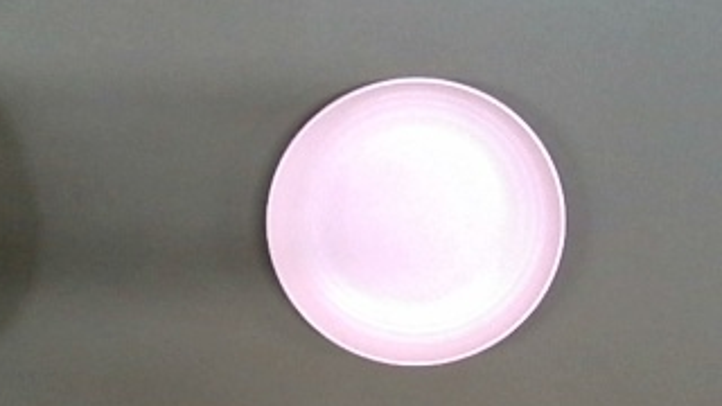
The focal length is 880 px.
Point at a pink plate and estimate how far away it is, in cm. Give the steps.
Pixel: (414, 201)
Opposite edges: (267, 222), (565, 222)
Size in pixels = 565 - 267 = 298 px
Physical size ≈ 19.5 cm
Depth = focal length * physical size / size in pixels = 880 * 19.5 / 298 = 57.6 cm
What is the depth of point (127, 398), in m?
0.63
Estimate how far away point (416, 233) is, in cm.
58.5
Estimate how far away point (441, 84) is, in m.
0.55
